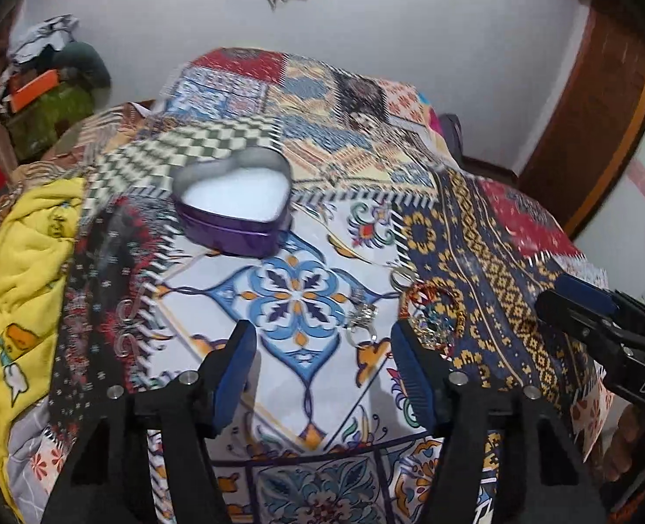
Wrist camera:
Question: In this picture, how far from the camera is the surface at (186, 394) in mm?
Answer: 65

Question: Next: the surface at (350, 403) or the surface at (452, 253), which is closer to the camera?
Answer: surface at (350, 403)

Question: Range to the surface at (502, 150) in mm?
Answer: 1621

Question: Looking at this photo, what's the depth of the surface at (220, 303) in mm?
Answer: 158

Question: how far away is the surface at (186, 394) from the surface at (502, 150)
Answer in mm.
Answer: 2315

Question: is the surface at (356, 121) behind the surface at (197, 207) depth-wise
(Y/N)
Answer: Y

